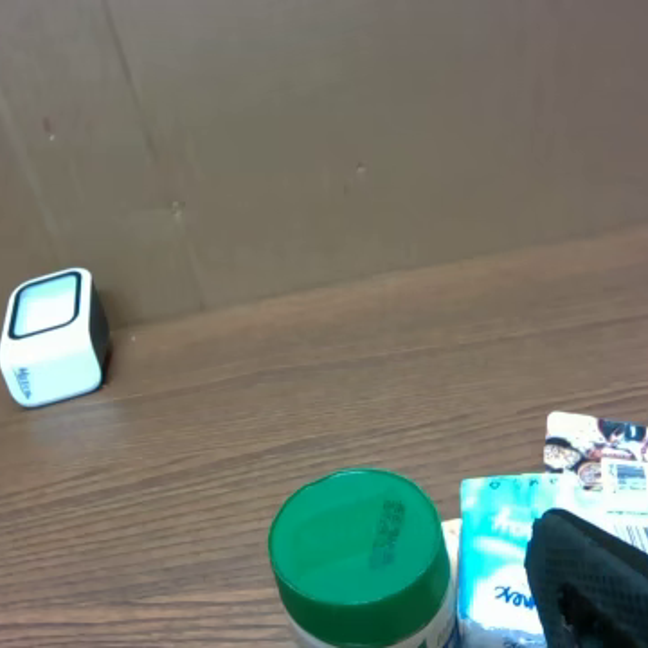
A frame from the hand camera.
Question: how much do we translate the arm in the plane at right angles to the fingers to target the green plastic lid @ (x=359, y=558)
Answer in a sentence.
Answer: For the TCP to aim directly at the green plastic lid @ (x=359, y=558), the required in-plane correction is 0.038 m right and 0.092 m down.

